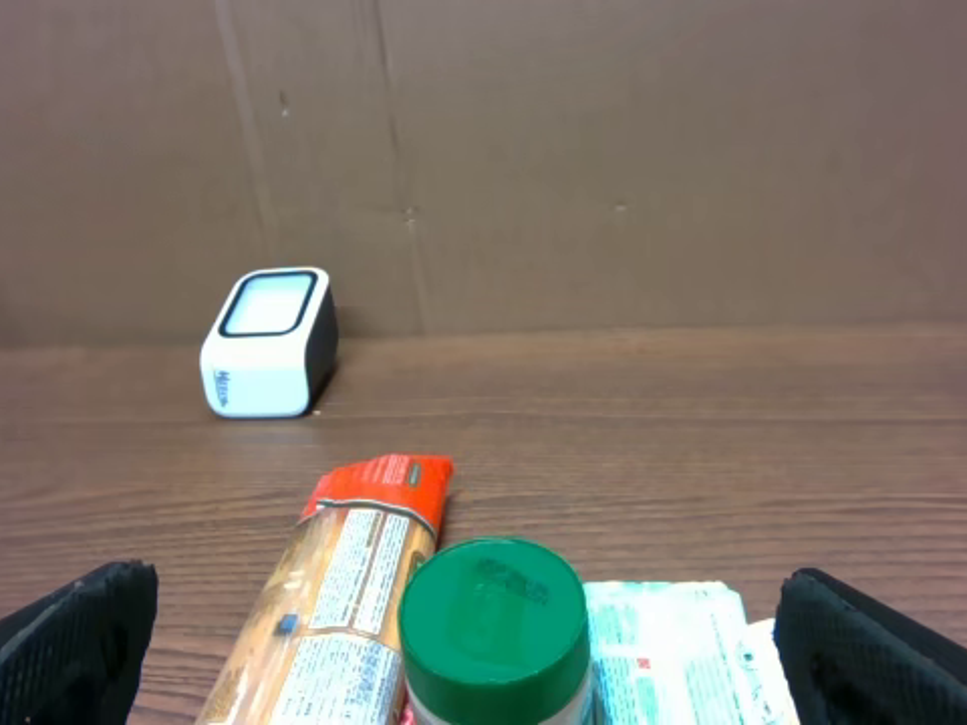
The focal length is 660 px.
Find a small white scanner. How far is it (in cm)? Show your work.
Pixel: (268, 349)
Endpoints: (204, 343), (337, 343)
Size in pixels = 337 - 204 = 133 px
Physical size ≈ 10.9 cm
Distance = focal length × physical size / size in pixels = 660 × 10.9 / 133 = 54.1 cm
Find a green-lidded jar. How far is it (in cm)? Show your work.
Pixel: (494, 625)
Endpoints: (401, 631), (587, 631)
Size in pixels = 587 - 401 = 186 px
Physical size ≈ 6.0 cm
Distance = focal length × physical size / size in pixels = 660 × 6.0 / 186 = 21.3 cm
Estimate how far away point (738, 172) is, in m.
0.539
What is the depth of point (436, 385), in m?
0.549
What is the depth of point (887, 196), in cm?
52.7
